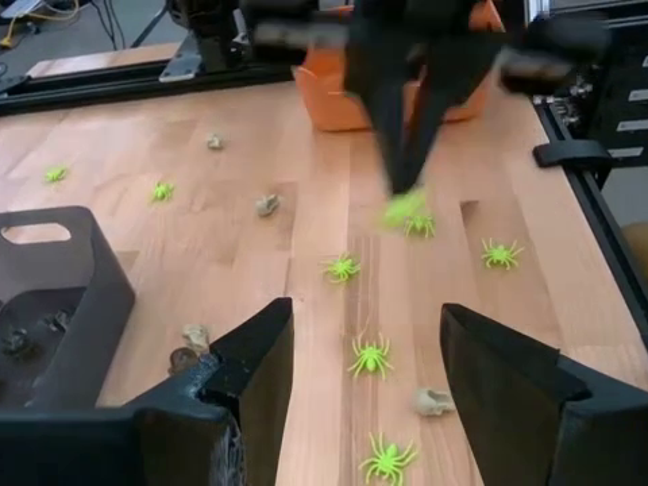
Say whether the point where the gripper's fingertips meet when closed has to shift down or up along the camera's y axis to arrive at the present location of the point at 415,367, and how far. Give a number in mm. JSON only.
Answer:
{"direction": "down", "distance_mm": 59}

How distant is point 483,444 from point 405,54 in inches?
7.42

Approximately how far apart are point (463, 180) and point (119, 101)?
1.580 ft

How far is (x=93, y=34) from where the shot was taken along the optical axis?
312.4 cm

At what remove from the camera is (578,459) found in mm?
55

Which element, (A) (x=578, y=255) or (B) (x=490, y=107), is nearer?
(A) (x=578, y=255)

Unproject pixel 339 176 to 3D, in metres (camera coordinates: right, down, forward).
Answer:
(0.015, -0.064, 0.420)

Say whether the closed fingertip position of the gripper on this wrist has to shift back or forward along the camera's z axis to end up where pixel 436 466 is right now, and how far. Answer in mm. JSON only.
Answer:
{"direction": "forward", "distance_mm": 128}

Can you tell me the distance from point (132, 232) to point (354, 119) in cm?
24.5

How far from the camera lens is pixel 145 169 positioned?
0.481 metres

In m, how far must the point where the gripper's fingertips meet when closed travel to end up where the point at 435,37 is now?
0.174

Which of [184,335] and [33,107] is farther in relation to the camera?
[33,107]

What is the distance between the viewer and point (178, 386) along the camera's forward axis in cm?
6.3

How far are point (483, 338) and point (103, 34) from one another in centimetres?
372.7

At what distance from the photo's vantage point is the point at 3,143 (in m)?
0.576

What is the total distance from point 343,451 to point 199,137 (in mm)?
390

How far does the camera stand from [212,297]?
342mm

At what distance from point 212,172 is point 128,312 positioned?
0.177 m

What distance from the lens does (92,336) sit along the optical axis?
291 mm

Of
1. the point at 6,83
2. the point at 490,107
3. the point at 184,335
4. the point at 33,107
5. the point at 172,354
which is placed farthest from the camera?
the point at 6,83

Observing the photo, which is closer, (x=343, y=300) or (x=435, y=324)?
(x=435, y=324)

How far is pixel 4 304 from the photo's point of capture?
0.364m

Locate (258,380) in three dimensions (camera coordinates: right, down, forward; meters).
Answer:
(-0.011, 0.022, 0.071)

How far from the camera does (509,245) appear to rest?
1.094ft

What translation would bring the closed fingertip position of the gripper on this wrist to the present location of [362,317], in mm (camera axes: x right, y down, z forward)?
(18, 33, 199)

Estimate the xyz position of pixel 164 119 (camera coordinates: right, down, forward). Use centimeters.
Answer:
(-20.3, -15.6, 55.2)

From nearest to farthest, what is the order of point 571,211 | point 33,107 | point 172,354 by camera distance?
1. point 172,354
2. point 571,211
3. point 33,107
